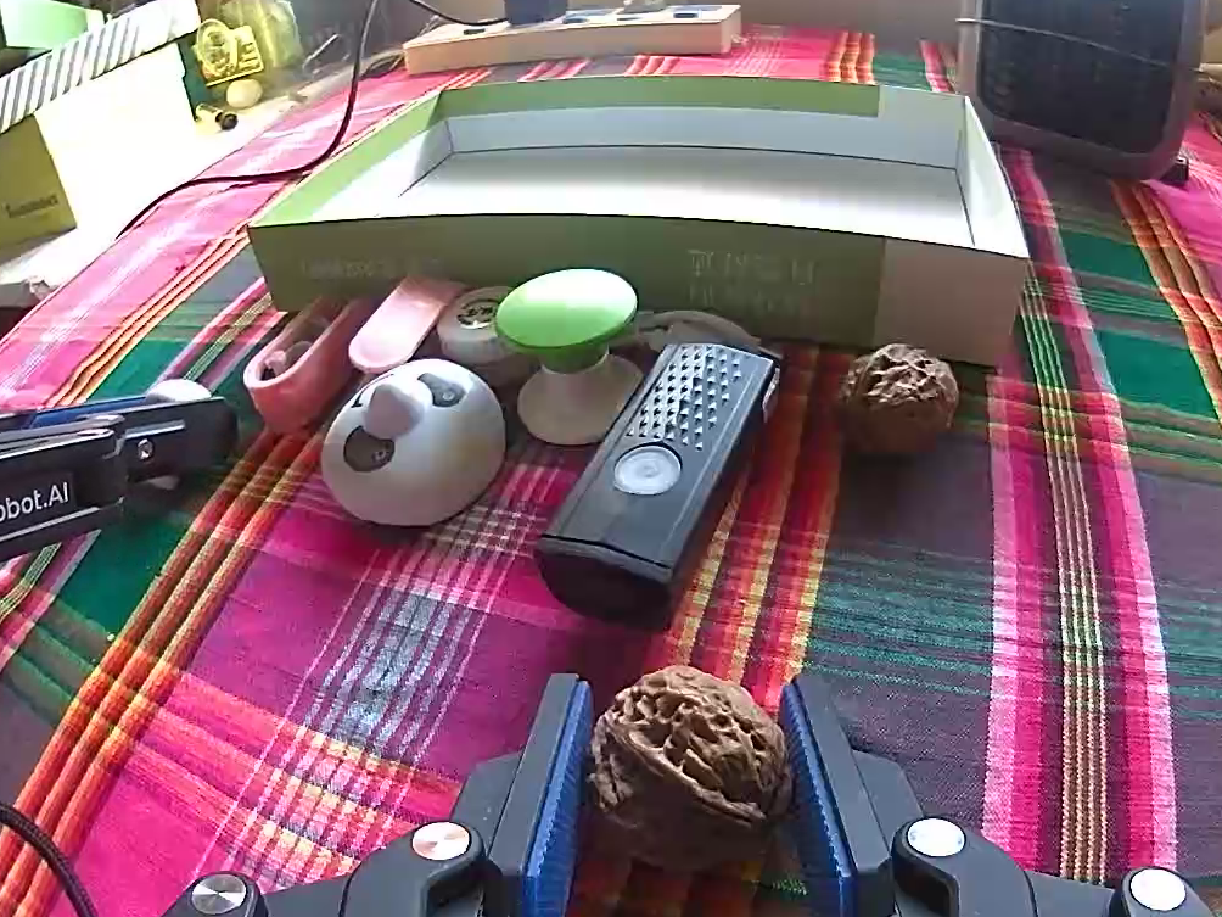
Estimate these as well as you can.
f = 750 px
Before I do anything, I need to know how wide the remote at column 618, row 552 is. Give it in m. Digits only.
0.027
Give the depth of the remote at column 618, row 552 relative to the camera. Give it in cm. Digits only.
12.8
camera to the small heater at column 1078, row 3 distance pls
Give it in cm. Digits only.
23.9
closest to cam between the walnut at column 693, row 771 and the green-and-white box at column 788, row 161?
walnut
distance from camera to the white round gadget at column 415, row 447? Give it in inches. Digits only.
6.2
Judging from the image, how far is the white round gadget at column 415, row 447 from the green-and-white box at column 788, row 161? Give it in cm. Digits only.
21.0
